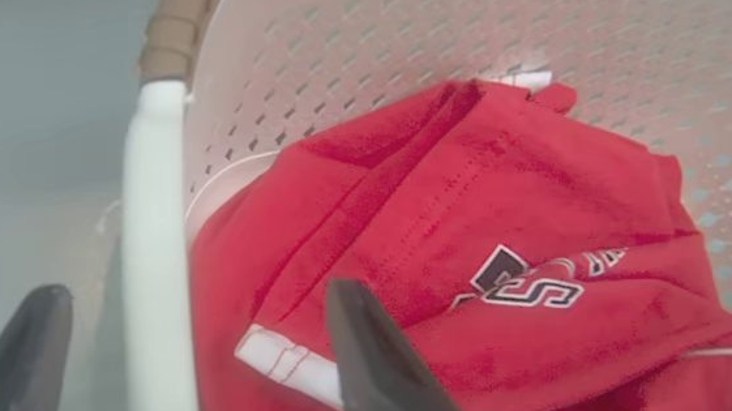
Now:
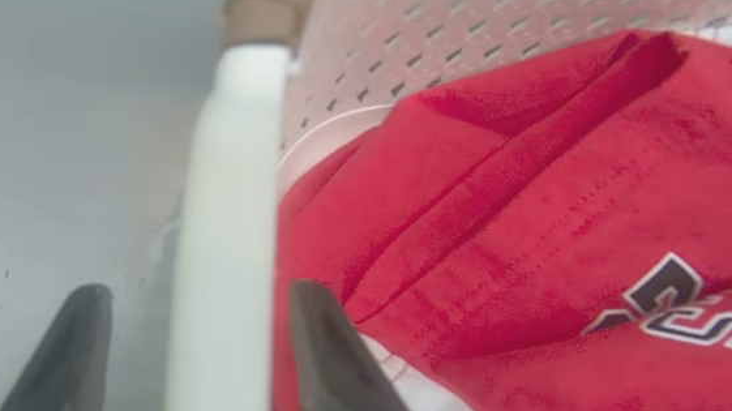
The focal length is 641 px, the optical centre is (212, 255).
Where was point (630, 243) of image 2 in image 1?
[468, 240]
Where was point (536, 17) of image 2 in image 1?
[376, 75]
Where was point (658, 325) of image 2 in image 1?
[493, 296]
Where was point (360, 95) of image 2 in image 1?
[251, 144]
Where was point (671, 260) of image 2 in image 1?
[501, 250]
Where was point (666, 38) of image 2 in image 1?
[473, 84]
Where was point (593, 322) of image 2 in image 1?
[450, 306]
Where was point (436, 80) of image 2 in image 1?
[310, 129]
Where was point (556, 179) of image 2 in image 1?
[406, 196]
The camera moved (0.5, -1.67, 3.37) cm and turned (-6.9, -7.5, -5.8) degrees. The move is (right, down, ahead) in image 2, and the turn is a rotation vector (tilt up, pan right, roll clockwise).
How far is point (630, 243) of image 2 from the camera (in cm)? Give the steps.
Match in image 1: (468, 240)
Lens distortion: small
Without the rotation = (468, 240) rotated by (6.9, 7.5, 5.8) degrees = (578, 191)
Disparity in x = 578 - 630 = -52 px
Pixels from centre = 578 - 212 = 366 px
Depth = (focal length · move right - pixels from centre · move ahead) / disparity = (641 · 0.5 - 366 · 3.37) / (-52) = (320.5 - 1233.42) / (-52) = -912.92 / (-52) = 17.6 cm
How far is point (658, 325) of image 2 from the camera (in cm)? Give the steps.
Match in image 1: (493, 296)
Lens distortion: too large to triangulate
Depth by eye ≈ 15.2 cm
